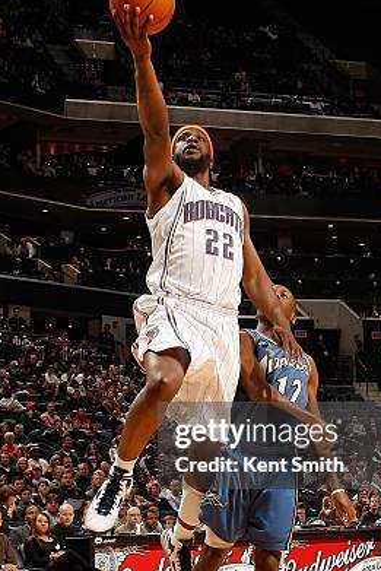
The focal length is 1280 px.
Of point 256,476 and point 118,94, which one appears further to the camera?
point 118,94

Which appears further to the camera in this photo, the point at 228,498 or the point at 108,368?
the point at 108,368

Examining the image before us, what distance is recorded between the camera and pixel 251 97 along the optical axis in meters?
36.5

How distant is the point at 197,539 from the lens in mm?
14924

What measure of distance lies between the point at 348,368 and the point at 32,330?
7953 millimetres

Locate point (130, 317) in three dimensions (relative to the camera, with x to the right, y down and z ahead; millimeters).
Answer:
(-1518, 816, 32456)

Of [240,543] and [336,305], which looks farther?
[336,305]

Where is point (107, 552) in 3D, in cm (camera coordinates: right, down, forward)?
(-95, 304, 1451)

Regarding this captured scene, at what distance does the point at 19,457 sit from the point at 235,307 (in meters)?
12.8

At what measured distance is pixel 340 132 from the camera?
1455 inches

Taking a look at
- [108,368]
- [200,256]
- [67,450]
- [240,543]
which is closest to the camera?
[200,256]

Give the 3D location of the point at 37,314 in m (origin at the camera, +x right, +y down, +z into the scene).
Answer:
(-4.00, 0.76, 33.46)

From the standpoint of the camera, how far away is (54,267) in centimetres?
3177

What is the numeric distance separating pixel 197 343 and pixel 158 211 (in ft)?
2.24

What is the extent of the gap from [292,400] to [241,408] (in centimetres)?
1107

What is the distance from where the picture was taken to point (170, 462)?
20509mm

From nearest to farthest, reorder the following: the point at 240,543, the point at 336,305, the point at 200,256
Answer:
1. the point at 200,256
2. the point at 240,543
3. the point at 336,305

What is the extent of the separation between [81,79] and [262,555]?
29.8 metres

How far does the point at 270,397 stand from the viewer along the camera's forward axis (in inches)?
272

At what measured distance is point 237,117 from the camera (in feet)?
118

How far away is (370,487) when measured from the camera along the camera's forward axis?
877 inches

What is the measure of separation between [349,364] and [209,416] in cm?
2599

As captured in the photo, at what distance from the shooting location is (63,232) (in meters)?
36.6
